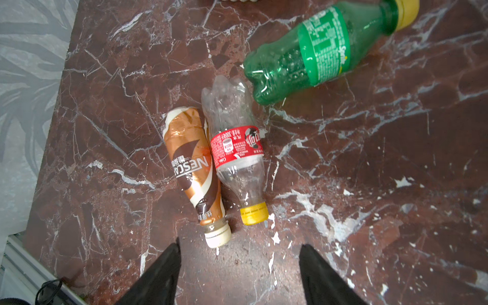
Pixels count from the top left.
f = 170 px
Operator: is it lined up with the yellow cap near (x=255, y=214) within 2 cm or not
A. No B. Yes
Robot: A. No
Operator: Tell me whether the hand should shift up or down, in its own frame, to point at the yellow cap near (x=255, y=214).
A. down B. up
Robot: A. down
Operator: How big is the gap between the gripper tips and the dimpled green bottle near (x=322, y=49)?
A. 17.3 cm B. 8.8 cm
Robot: A. 17.3 cm
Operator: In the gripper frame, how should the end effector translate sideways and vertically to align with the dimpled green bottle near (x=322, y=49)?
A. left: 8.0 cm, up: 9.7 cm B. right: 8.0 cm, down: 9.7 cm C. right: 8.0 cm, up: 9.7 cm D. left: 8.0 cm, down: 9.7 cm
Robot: C. right: 8.0 cm, up: 9.7 cm
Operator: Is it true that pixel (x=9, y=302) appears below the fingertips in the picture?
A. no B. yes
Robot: B. yes
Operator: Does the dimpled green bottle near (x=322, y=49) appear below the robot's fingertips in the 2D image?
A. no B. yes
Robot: A. no
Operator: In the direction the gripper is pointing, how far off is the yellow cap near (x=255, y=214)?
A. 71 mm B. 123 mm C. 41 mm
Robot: A. 71 mm
